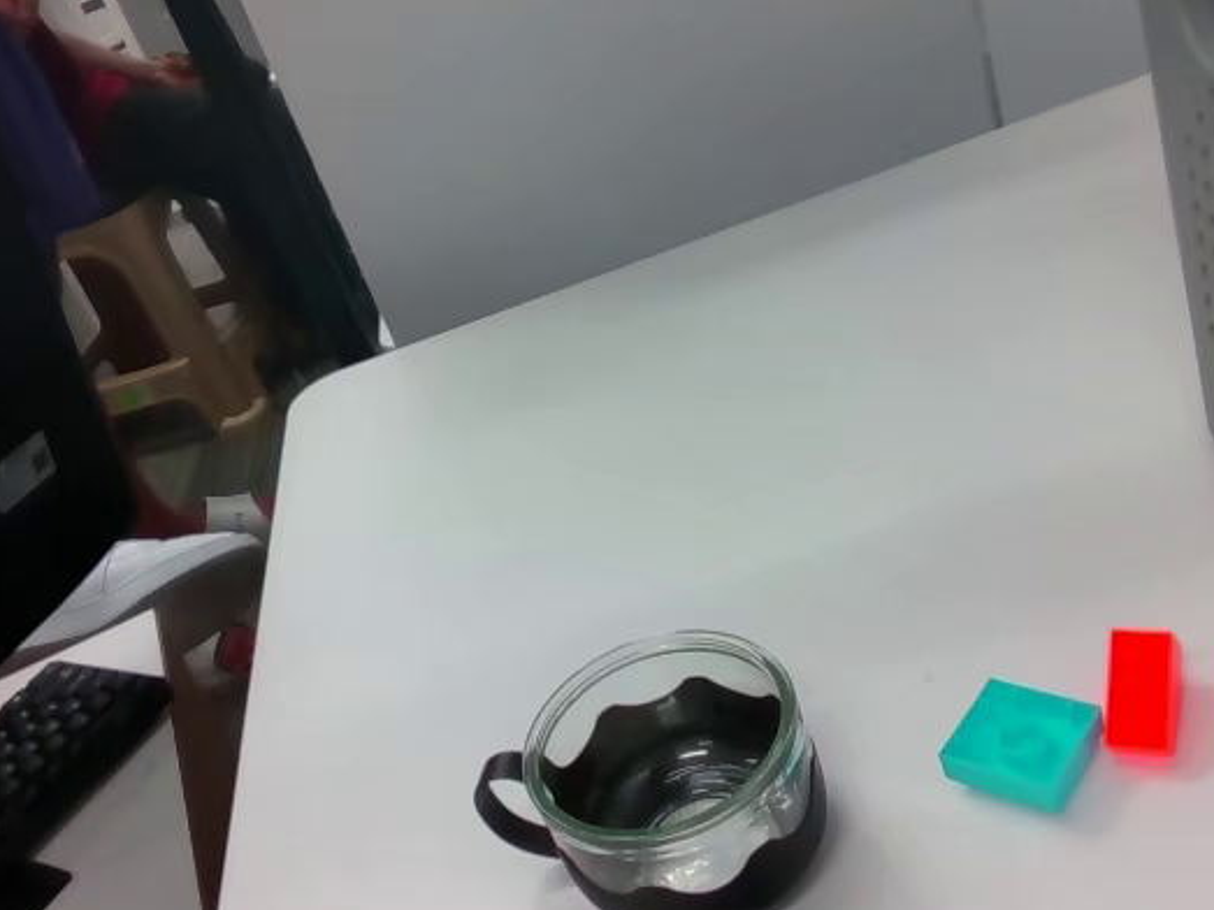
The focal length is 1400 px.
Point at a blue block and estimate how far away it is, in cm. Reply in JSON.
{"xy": [1022, 746], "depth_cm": 37.0}
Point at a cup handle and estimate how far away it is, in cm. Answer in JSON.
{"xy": [507, 769], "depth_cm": 38.2}
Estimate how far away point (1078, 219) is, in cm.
61.2
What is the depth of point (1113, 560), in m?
0.431
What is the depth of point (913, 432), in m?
0.522
